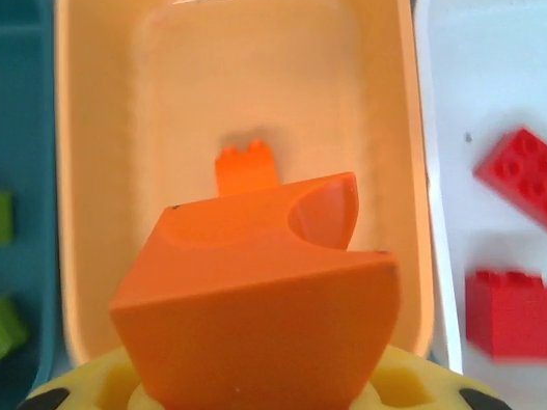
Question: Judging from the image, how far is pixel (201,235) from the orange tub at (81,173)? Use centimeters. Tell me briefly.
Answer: The vector from pixel (201,235) to the orange tub at (81,173) has a length of 15.0 cm.

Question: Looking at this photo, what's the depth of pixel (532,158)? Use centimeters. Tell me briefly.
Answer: From the viewpoint of this photo, pixel (532,158) is 21.7 cm away.

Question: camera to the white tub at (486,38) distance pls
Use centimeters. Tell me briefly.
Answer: The white tub at (486,38) appears at a camera distance of 23.5 cm.

